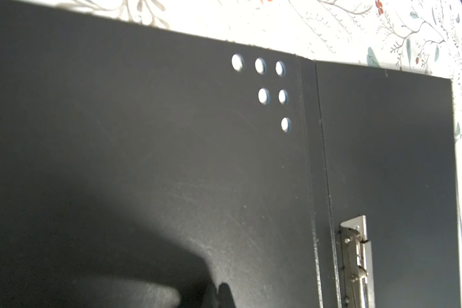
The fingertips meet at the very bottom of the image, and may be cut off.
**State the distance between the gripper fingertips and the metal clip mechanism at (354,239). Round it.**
roughly 0.11 m

